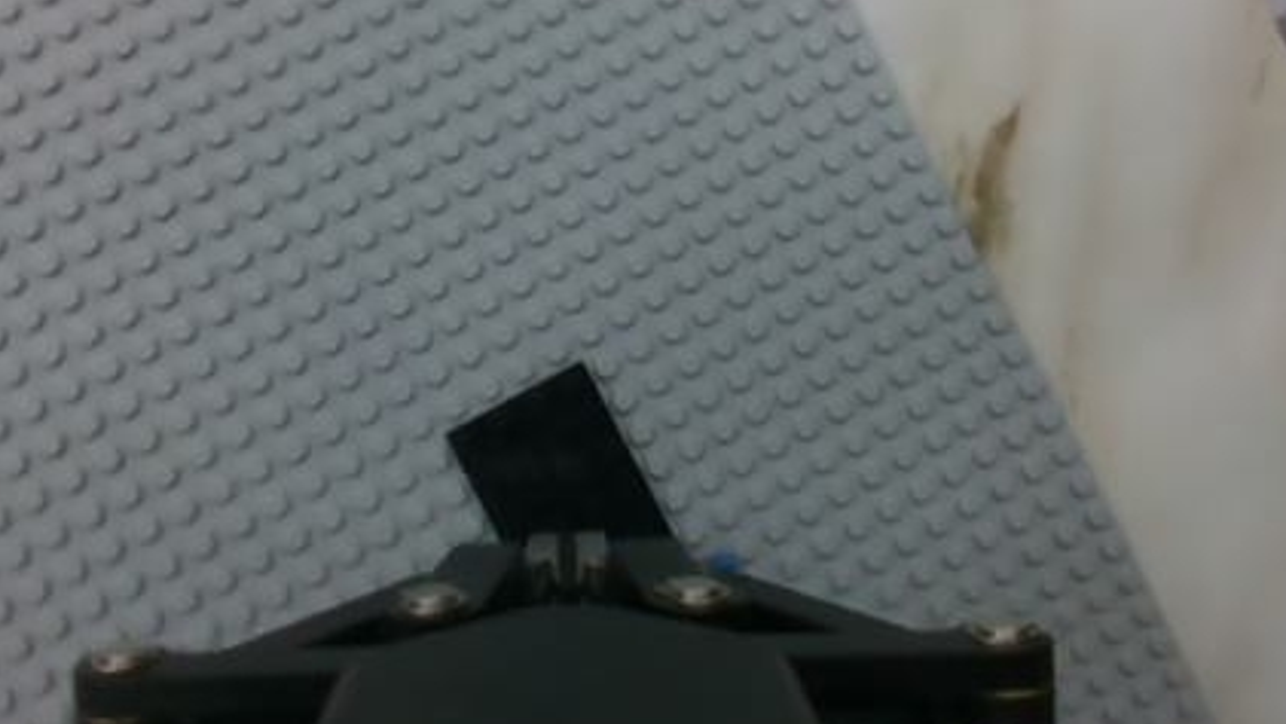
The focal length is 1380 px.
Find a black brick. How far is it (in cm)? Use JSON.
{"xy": [554, 465], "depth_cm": 28.4}
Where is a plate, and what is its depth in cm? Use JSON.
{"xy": [62, 193], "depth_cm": 27.3}
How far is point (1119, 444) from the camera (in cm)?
30.6
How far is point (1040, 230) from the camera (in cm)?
30.4
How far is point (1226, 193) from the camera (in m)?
0.311
